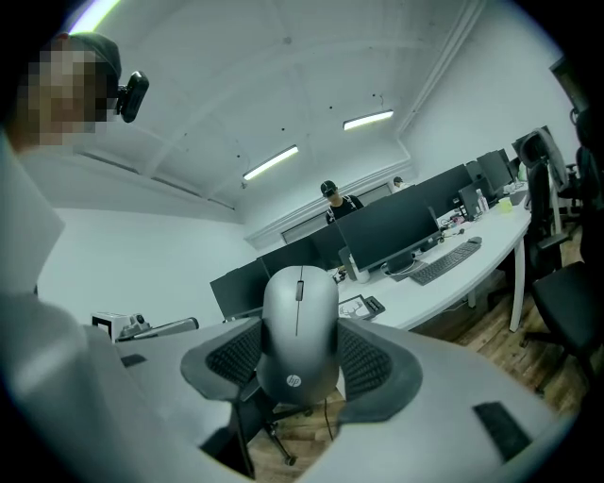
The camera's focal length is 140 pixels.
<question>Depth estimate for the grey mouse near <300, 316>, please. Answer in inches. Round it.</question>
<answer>4 inches</answer>
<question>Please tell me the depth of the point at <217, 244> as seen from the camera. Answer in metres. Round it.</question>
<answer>2.81 metres</answer>
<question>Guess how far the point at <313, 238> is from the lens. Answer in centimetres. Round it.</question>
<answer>126 centimetres</answer>
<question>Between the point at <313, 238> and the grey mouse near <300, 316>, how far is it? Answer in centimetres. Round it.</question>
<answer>117 centimetres</answer>
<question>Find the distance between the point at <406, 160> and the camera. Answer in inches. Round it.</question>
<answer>121 inches</answer>
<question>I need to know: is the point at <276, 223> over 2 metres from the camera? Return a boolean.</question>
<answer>true</answer>
